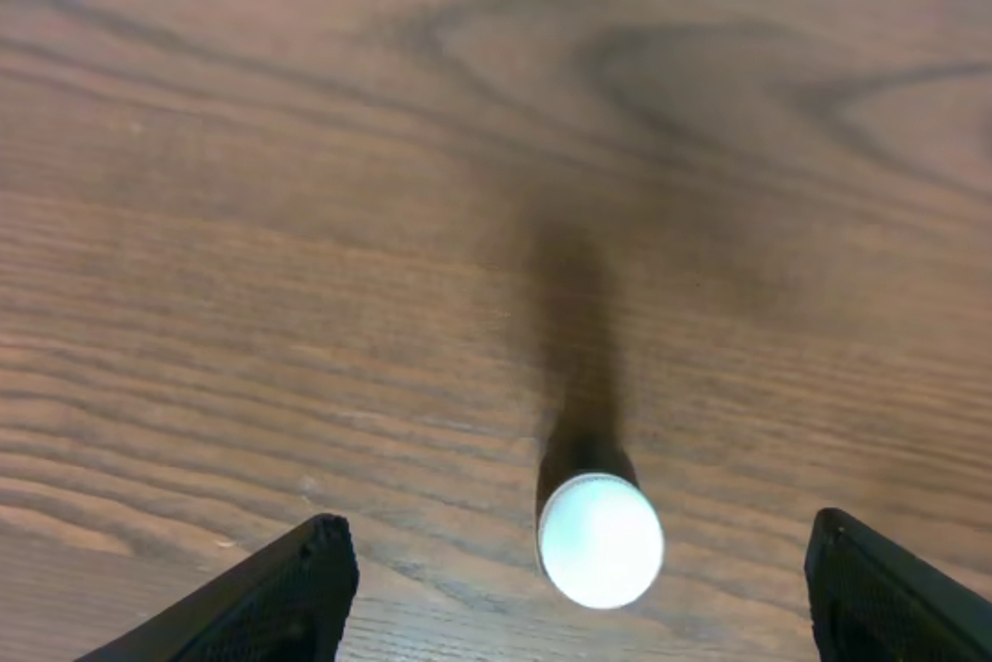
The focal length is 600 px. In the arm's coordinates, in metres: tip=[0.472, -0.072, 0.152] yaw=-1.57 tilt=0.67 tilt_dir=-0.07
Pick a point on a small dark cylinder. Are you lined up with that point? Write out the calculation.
Small dark cylinder: pixel (599, 539)
Spot straight below the gripper: (550, 515)
Error right in the image ~ 0.012 m
Error up in the image ~ -0.006 m
Image right, in the arm's axes = (cos(yaw), sin(yaw)) = (cos(-1.57), sin(-1.57)) = (0.001, -1.000)
Image up, in the arm's axes = (-sin(yaw), cos(yaw)) = (1.000, 0.001)
Move = error right * image right + error up * image up = 0.012 * (0.001, -1.000) + (-0.006) * (1.000, 0.001) = (-0.006, -0.012) m
New position = tip + move = (0.472, -0.072) + (-0.006, -0.012) = (0.466, -0.084) m
Length of the move = sqrt((-0.006)**2 + (-0.012)**2) = 0.013 m
Lined up (within 0.02 m)? 0.013 < 0.02, so yes
